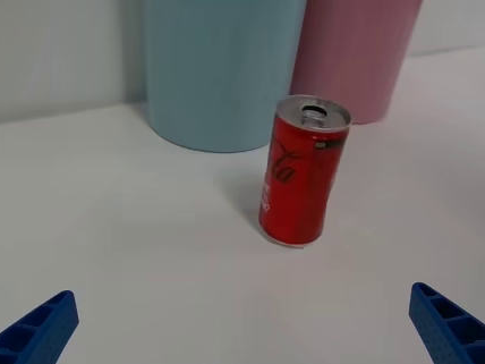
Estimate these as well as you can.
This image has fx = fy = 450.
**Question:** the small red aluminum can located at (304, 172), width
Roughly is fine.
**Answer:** Approximately 5 cm

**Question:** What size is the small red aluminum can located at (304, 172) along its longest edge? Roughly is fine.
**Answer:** Approximately 11 cm

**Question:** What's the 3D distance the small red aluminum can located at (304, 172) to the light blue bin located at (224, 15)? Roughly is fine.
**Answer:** Approximately 16 cm

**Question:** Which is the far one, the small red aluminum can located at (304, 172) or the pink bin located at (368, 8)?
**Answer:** The pink bin

